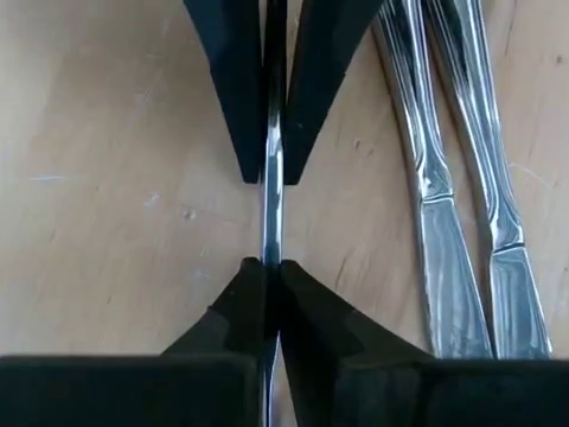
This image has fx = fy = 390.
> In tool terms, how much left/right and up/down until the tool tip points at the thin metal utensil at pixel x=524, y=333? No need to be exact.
right 0.08 m; down 0.03 m
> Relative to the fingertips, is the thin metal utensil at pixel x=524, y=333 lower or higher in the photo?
lower
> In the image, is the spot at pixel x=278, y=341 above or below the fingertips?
below
